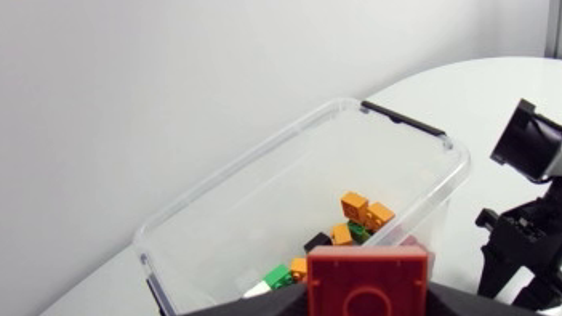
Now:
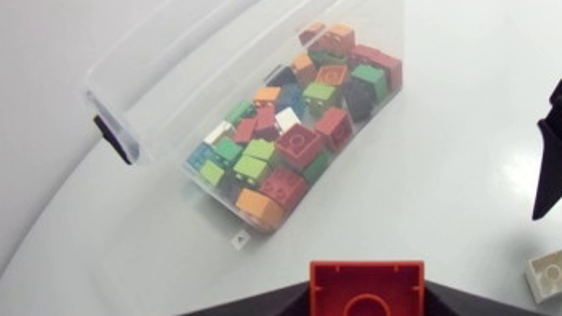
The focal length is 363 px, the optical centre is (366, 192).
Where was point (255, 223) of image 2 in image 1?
out of view
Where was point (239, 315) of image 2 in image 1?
on the gripper
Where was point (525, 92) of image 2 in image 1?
hidden
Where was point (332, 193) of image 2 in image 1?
out of view
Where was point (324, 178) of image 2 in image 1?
out of view
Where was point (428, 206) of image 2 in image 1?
out of view
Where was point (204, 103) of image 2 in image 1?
out of view
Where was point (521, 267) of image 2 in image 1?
out of view
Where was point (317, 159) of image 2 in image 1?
out of view
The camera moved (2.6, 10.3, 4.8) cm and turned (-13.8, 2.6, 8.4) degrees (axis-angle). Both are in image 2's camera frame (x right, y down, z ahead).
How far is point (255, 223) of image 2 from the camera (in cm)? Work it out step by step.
Match in image 1: out of view, so can't triangulate
Estimated depth ≈ 30.5 cm
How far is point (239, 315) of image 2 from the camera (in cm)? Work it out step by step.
Match in image 1: it moves with the camera, so can't triangulate
Estimated depth ≈ 6.9 cm
